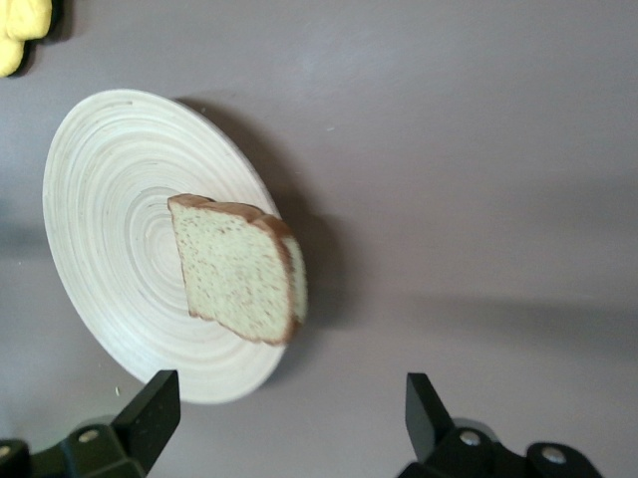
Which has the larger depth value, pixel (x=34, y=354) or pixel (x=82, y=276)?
pixel (x=34, y=354)
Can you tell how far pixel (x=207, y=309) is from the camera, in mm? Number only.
347
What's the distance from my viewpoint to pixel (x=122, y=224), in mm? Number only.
394
